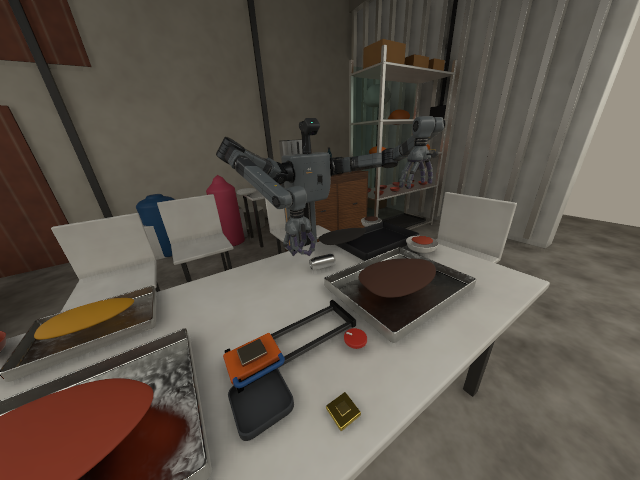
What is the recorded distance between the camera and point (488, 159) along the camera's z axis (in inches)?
113.37

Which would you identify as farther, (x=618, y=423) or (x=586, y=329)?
(x=586, y=329)

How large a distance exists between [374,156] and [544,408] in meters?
1.650

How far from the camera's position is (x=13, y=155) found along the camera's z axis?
2.520 meters

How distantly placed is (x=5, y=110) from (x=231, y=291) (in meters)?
3.568

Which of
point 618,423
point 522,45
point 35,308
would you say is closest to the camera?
point 618,423

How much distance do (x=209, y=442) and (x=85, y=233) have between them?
1891 millimetres

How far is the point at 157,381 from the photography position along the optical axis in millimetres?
625

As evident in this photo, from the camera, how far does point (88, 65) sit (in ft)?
8.581

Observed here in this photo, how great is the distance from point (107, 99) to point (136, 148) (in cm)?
57.0

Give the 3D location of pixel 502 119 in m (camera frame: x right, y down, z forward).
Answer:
(2.116, -1.397, 2.685)

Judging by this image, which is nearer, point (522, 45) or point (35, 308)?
point (35, 308)

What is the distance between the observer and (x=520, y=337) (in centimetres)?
159.3

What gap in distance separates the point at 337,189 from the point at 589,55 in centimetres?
248.8

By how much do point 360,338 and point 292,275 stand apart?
1.601 ft

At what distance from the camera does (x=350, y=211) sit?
2.698 metres

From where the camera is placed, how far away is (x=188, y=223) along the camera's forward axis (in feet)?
7.379

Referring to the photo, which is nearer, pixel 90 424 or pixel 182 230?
pixel 90 424

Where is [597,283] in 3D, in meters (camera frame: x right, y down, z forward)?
(2.501, 0.392, 2.087)

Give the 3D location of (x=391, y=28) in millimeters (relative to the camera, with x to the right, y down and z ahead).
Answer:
(1076, -3183, 3484)

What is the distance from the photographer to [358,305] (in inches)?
31.72

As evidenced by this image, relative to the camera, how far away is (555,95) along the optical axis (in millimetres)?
2342

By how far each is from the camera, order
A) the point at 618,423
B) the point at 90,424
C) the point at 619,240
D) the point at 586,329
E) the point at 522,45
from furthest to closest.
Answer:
the point at 619,240 → the point at 522,45 → the point at 586,329 → the point at 618,423 → the point at 90,424
